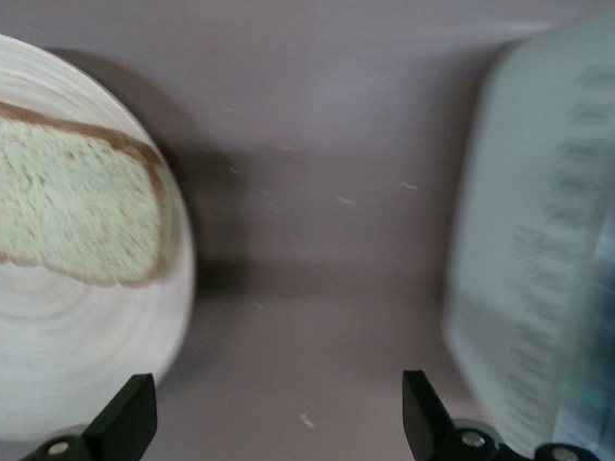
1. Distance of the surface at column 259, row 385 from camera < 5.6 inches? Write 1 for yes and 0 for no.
0
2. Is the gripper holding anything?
No, nothing is between the gripper's jaws.
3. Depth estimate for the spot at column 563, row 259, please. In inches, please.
6.3 inches
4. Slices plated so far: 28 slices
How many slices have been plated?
28 slices
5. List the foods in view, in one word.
Bread
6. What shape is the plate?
The plate is round.
